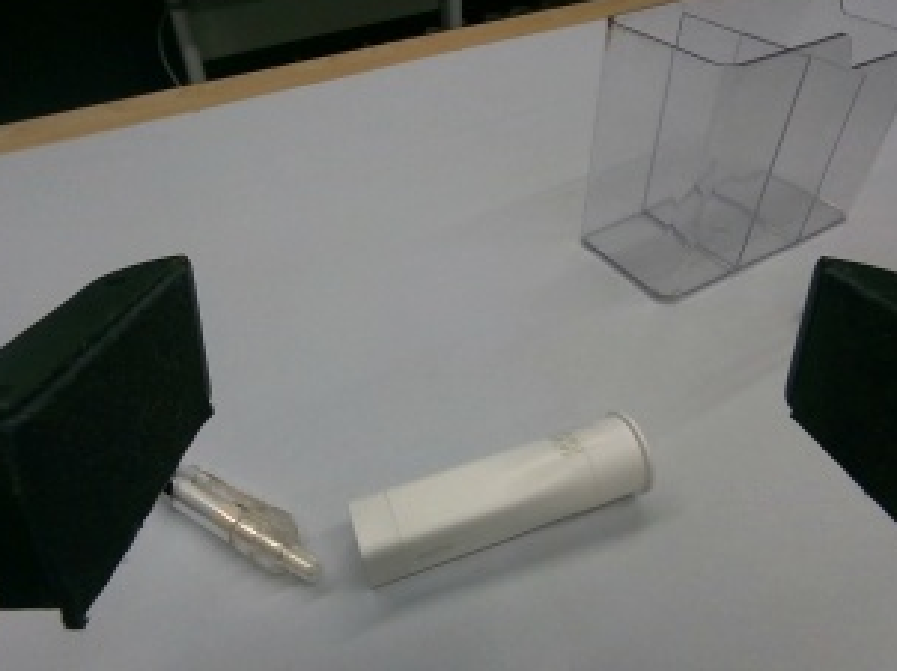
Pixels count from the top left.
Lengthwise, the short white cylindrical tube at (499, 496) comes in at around 9 centimeters.
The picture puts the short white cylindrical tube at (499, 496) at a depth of 18 centimeters.
